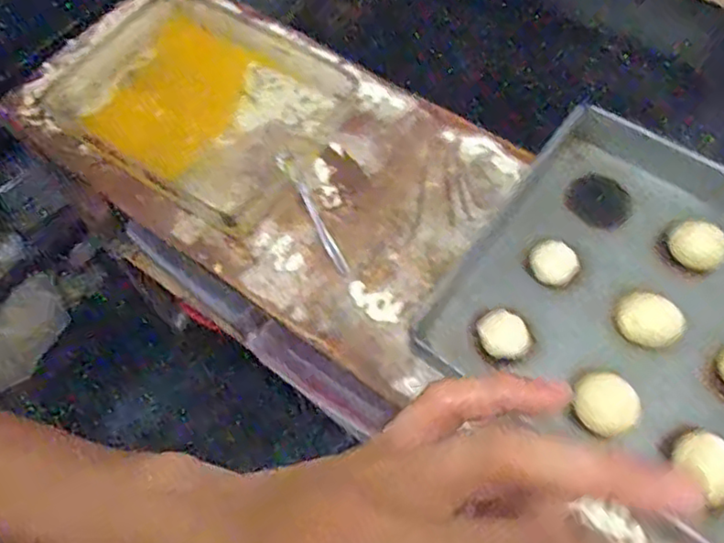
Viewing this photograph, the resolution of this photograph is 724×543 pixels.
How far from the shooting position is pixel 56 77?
0.933 metres

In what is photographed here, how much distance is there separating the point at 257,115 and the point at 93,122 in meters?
0.252

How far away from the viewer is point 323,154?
89.8 centimetres

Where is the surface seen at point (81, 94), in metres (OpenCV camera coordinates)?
(-0.434, -0.273, 0.962)

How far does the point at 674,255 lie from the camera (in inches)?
31.69

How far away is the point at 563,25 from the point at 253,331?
1169mm

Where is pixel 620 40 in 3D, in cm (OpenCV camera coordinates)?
(68.8, -62.0, 169.9)

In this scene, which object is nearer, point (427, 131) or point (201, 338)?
point (427, 131)

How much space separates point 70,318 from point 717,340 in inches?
35.99

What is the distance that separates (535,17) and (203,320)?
3.556 ft

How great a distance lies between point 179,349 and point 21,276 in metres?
0.268

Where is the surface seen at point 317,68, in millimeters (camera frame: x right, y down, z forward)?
(-71, -316, 975)

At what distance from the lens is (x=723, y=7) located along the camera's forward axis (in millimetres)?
1605

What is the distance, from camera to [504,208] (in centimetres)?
84.6

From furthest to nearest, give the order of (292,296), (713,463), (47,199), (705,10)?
(705,10)
(47,199)
(292,296)
(713,463)

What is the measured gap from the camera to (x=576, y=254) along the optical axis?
2.716 feet

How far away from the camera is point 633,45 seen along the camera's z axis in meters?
1.715

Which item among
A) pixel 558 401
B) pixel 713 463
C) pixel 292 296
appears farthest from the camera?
pixel 292 296

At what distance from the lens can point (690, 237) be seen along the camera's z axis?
2.596 ft

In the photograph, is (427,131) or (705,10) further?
(705,10)

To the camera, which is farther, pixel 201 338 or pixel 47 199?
pixel 201 338

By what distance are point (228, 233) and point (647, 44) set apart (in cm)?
141.2

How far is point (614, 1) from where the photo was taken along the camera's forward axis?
5.380 feet
